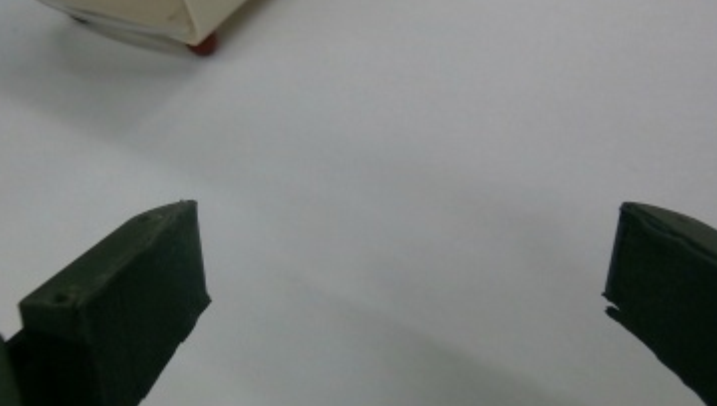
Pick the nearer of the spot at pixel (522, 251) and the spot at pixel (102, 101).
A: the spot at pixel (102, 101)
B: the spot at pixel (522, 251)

B

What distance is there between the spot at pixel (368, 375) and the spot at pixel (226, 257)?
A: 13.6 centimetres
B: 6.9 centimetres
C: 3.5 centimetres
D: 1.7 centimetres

B

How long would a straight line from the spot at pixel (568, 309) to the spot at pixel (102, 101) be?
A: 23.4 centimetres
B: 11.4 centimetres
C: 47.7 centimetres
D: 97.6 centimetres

A

